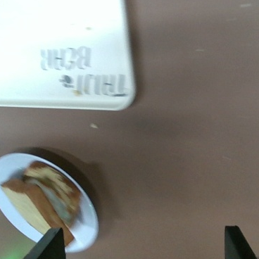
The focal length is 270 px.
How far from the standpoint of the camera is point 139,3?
32.2cm

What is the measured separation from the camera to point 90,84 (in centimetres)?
39.3

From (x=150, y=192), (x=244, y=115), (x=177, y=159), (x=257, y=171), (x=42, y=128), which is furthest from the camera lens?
(x=42, y=128)

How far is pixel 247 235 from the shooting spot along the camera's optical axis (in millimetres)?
399

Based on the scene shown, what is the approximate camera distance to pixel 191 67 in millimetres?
327

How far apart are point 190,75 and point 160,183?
0.178 meters

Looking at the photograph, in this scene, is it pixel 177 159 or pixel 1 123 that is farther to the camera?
pixel 1 123

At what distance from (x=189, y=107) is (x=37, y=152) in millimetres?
292

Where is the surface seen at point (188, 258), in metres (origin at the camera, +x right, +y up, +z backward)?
(0.104, -0.229, -0.470)

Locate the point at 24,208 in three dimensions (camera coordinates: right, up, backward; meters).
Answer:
(-0.163, -0.124, -0.446)

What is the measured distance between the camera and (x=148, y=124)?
387 mm

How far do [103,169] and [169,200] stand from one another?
118 millimetres

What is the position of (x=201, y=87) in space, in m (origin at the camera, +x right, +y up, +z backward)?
(0.090, 0.052, -0.332)

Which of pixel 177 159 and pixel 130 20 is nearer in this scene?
pixel 130 20

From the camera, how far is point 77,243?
52.2cm

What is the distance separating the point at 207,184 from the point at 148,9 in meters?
0.250

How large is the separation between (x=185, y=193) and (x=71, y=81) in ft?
0.776

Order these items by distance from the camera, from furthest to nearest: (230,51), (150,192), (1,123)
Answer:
(1,123) → (150,192) → (230,51)

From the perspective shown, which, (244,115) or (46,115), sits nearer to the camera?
(244,115)

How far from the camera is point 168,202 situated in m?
0.433

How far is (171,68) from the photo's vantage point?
0.338 metres

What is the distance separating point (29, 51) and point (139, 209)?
0.988ft

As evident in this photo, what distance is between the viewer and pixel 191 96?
0.342 metres
